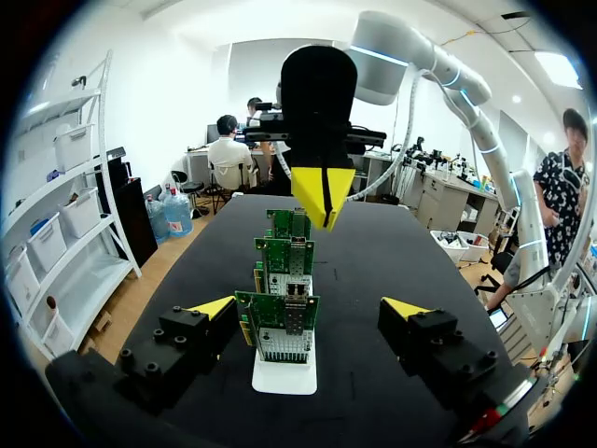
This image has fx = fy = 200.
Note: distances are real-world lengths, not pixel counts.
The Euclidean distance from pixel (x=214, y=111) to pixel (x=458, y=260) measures 157.5 inches.
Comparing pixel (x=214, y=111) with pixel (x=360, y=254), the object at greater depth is pixel (x=214, y=111).
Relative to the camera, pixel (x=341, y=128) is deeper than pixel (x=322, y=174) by 1.4 inches.
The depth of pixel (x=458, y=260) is 62.4 inches.
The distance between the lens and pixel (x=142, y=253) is 49.9 inches.
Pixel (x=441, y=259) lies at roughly 17.3 inches from the camera.
